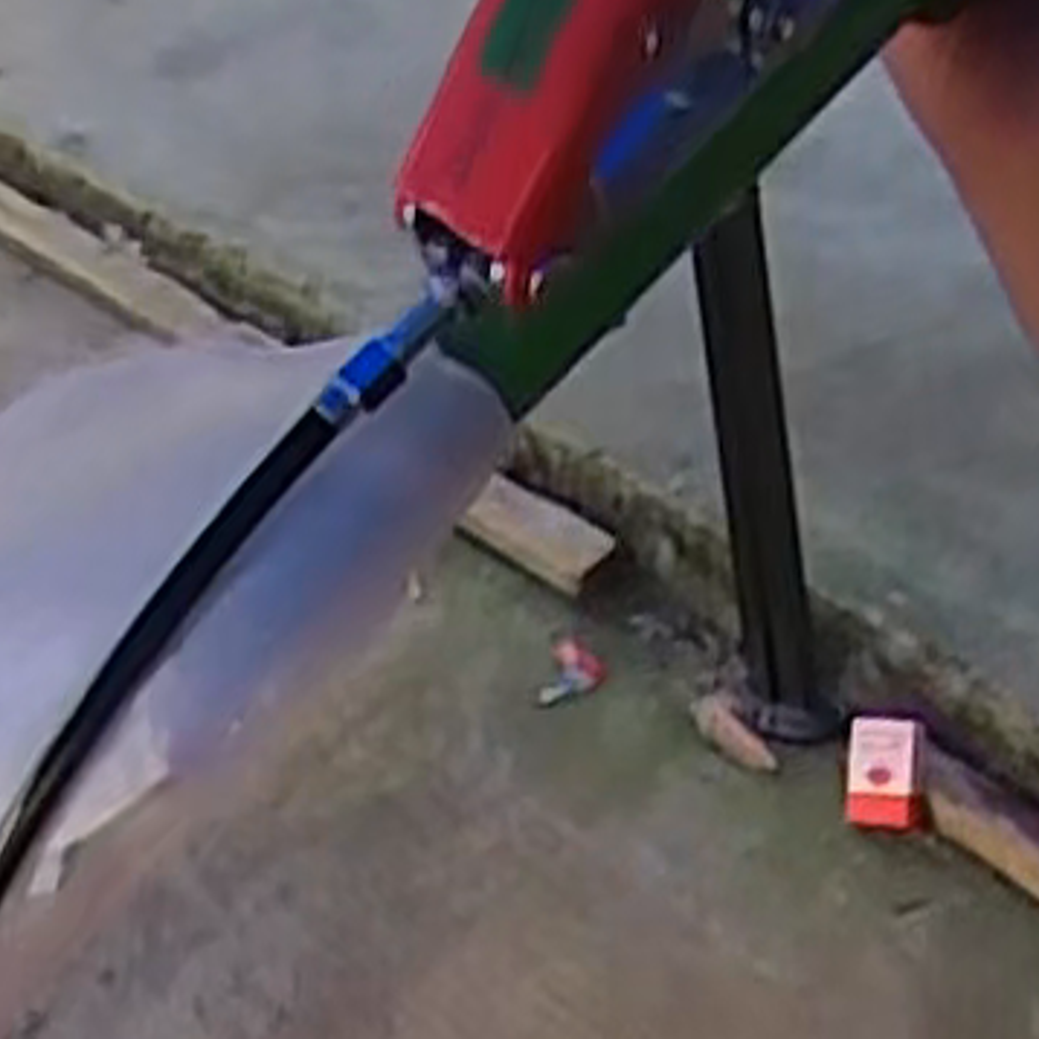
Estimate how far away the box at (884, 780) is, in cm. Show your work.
Endpoints: (883, 717), (883, 829)
Physical size ≈ 9.2 cm
Size in pixels = 829 − 717 = 112 px
Focal length ≈ 2050 px
Depth = focal length × physical size ÷ size in pixels = 2050 × 9.2 ÷ 112 = 168.4 cm
